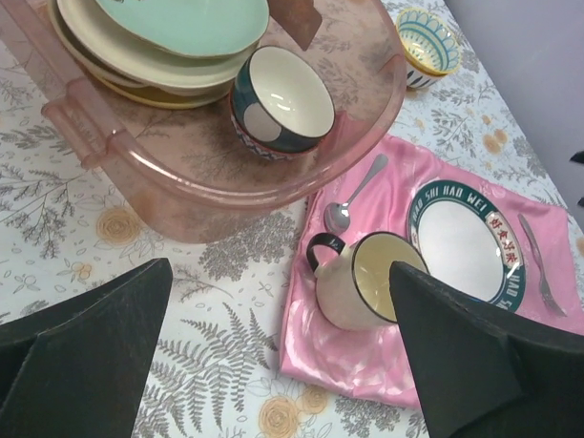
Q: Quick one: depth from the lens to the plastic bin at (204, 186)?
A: 23.1 centimeters
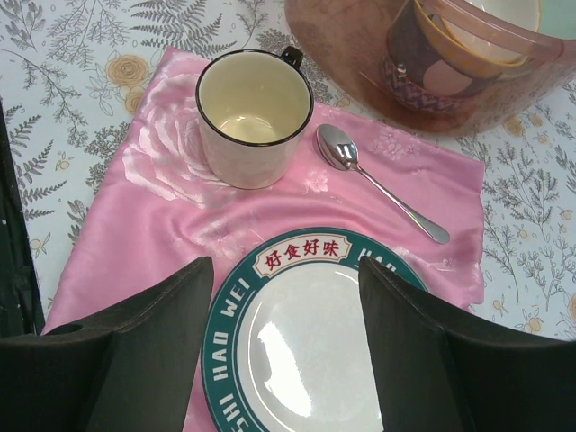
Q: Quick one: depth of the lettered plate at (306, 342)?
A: 28.8 centimeters
